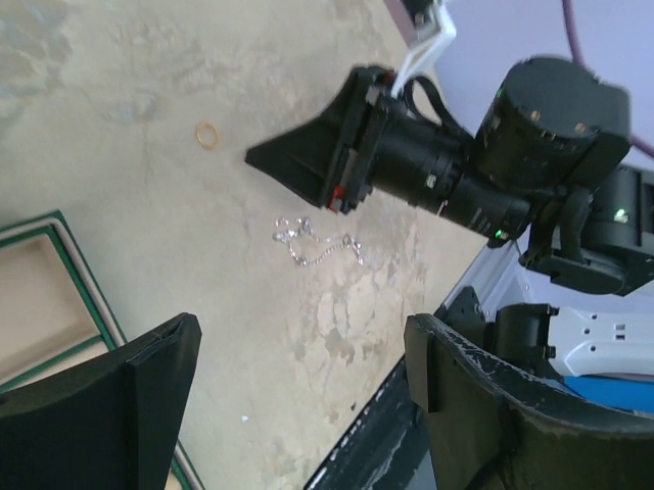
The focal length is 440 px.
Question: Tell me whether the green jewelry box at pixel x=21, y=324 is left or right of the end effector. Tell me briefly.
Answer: To grasp the green jewelry box at pixel x=21, y=324, the jaws have to slide left.

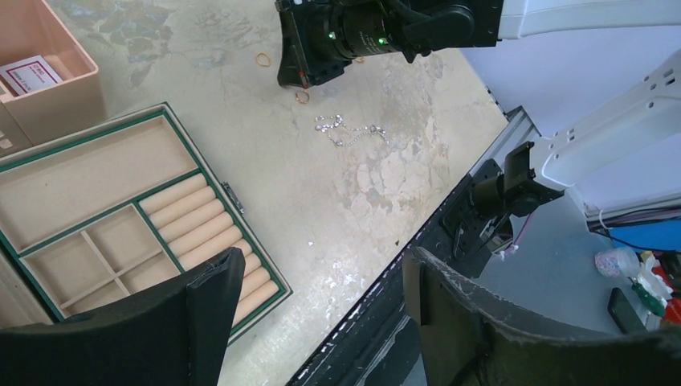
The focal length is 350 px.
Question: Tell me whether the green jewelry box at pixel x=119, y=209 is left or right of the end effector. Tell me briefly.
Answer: To grasp the green jewelry box at pixel x=119, y=209, the jaws have to slide left.

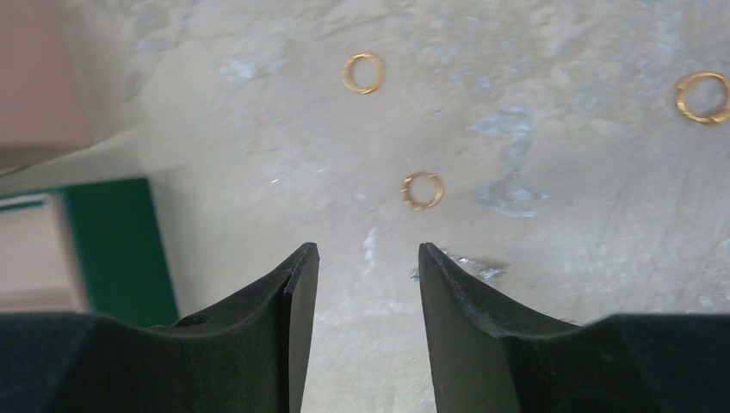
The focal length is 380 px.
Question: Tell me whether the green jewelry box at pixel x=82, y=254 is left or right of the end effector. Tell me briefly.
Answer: To grasp the green jewelry box at pixel x=82, y=254, the jaws have to slide left.

